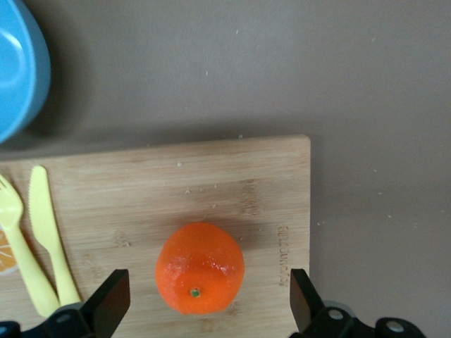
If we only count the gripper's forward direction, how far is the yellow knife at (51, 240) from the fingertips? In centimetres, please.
approximately 8.2 centimetres
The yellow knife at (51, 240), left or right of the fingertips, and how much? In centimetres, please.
15.0 centimetres left
